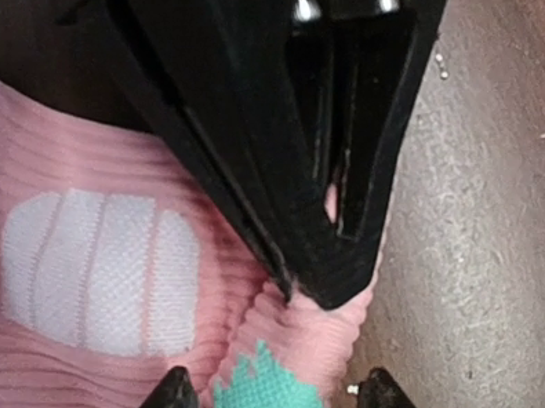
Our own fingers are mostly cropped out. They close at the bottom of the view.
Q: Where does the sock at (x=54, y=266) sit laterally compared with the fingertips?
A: It comes to 0.06m left.
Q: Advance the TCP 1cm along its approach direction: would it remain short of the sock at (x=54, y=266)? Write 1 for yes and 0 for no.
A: 1
